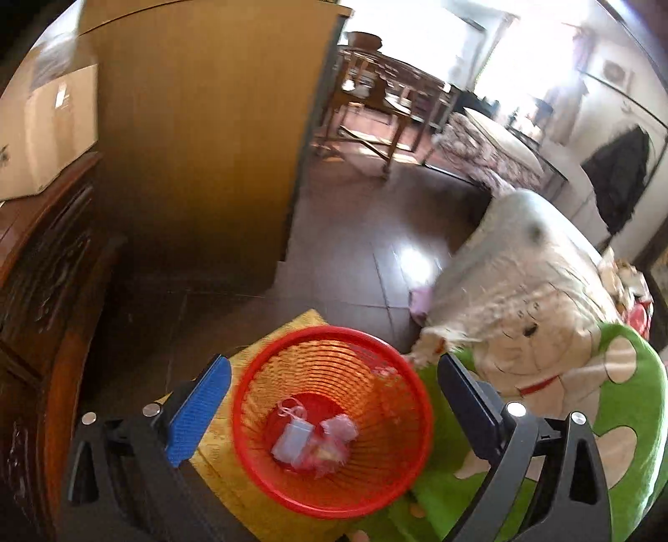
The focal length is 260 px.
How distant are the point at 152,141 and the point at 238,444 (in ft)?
1.78

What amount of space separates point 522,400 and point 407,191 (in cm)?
139.8

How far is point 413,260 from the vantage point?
3.262 feet

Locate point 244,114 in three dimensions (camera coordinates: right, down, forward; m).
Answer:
(-0.164, -0.309, 0.372)

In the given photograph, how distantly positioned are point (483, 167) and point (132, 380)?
1.84 meters

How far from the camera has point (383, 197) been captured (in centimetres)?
126.1

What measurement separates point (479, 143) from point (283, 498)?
1.75 meters

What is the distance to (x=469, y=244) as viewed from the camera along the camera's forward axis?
0.68 meters

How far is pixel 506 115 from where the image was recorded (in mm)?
1801

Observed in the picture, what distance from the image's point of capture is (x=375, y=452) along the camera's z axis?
11.60 inches

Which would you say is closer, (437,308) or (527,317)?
(527,317)

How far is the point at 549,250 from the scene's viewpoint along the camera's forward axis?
26.7cm

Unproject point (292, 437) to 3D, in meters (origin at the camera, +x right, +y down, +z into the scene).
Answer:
(-0.062, 0.224, 0.325)

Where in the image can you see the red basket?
(251, 434)

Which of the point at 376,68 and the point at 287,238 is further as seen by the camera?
the point at 376,68

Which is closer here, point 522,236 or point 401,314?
point 522,236

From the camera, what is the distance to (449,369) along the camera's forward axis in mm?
97

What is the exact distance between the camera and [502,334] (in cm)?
24.7
